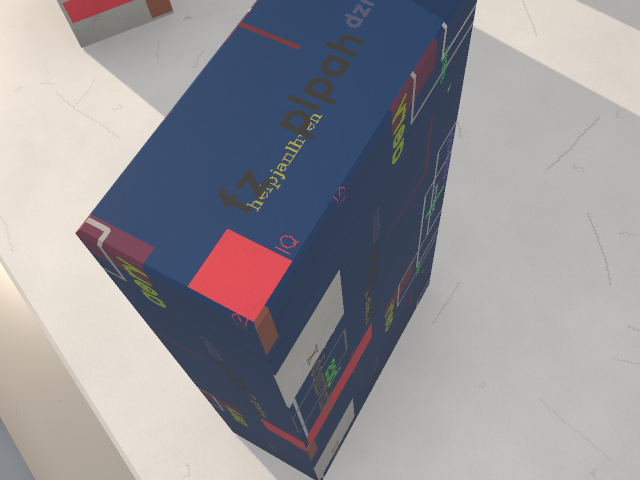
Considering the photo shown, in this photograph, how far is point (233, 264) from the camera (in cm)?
12.5

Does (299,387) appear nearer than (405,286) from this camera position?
Yes

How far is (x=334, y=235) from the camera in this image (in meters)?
0.139

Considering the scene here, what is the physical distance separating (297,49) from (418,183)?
5.8cm

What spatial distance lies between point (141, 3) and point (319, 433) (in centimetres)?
24.0

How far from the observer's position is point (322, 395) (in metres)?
0.197

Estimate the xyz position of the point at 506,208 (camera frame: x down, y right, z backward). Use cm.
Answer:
(-1.3, 7.9, -31.3)

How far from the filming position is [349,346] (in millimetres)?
201

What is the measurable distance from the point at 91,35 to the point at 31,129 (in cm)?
5.6

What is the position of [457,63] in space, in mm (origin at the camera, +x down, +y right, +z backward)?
(-40, 32, -169)

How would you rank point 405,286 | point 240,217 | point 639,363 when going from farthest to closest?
point 639,363
point 405,286
point 240,217

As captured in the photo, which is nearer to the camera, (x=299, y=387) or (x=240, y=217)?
(x=240, y=217)

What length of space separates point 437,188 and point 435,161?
22mm

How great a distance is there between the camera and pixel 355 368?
226 millimetres

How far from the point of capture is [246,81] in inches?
5.61

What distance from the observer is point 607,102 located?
1.095 feet

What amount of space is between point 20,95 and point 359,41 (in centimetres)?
26.4

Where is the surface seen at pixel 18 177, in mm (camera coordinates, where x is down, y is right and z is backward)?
(-28, -137, -337)

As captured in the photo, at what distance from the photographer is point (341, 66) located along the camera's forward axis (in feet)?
0.468

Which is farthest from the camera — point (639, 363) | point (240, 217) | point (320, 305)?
point (639, 363)

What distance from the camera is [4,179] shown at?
33.7 cm

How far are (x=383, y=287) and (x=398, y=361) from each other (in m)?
0.085
